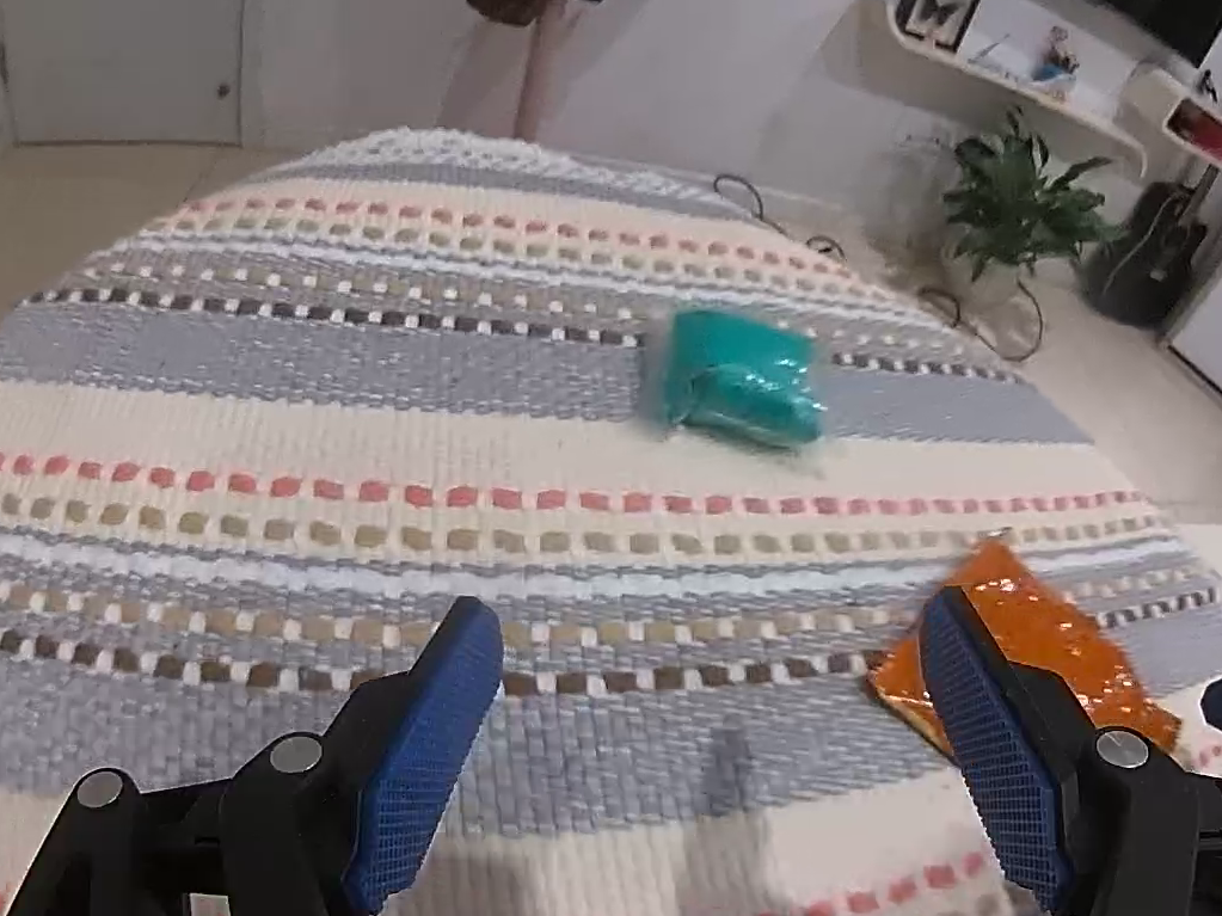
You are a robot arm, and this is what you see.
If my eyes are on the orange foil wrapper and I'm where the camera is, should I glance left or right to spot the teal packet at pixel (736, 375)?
left

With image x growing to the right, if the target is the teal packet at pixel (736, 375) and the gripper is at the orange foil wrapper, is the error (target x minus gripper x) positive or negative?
negative

